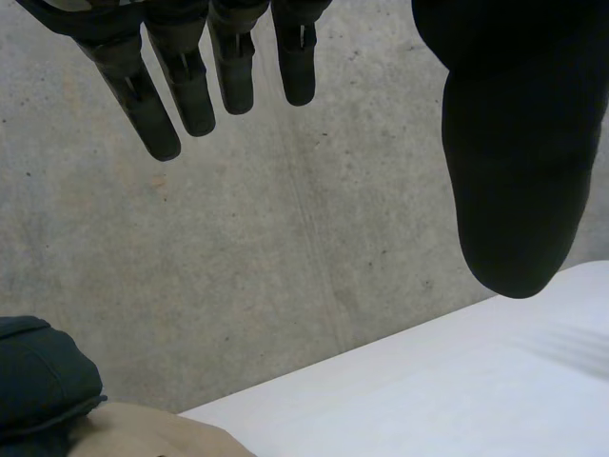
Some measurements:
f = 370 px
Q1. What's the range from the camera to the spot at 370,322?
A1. I'd say 75.5cm.

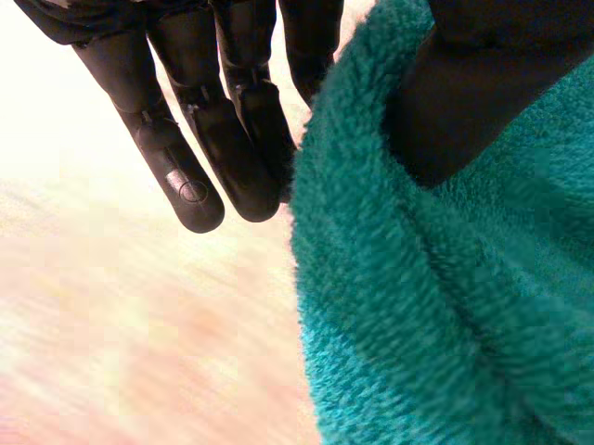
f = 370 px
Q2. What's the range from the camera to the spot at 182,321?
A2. I'd say 52.1cm.

